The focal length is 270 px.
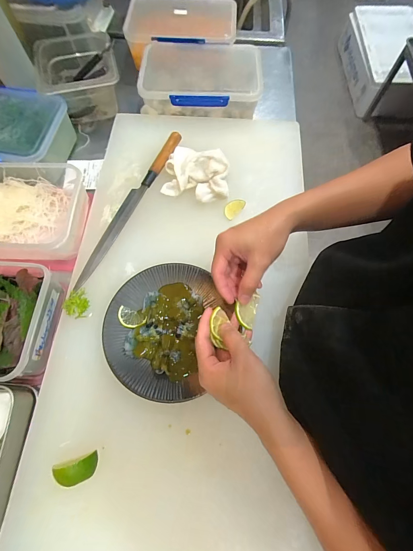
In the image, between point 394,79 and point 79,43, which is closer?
point 79,43

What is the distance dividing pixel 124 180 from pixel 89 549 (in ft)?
1.783

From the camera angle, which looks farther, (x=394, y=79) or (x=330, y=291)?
(x=394, y=79)

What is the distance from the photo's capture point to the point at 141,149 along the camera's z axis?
55.8 cm

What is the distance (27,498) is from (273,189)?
0.584 meters

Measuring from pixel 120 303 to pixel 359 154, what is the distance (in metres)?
1.794

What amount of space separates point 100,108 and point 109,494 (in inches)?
27.84

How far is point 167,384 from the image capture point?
0.372 m

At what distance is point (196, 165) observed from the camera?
19.49 inches

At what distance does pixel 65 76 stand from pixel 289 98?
20.94 inches

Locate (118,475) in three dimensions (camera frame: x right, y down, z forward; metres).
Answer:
(-0.112, 0.257, 0.348)

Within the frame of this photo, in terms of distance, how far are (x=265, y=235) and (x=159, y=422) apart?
0.288m

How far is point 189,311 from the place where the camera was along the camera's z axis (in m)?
0.404

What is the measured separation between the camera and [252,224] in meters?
0.335

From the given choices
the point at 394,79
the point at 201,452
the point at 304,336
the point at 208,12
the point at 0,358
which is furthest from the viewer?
the point at 394,79

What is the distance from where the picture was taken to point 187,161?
503mm

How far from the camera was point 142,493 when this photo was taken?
34.3cm

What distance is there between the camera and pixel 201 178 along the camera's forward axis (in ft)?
1.642

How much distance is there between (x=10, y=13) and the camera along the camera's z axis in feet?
1.638

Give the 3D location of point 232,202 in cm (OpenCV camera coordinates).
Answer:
(4.7, -13.3, 49.3)

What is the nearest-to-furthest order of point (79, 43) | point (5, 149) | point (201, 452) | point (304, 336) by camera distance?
point (304, 336), point (201, 452), point (5, 149), point (79, 43)

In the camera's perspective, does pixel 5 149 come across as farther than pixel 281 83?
No

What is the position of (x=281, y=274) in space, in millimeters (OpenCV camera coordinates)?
(128, -2, 463)
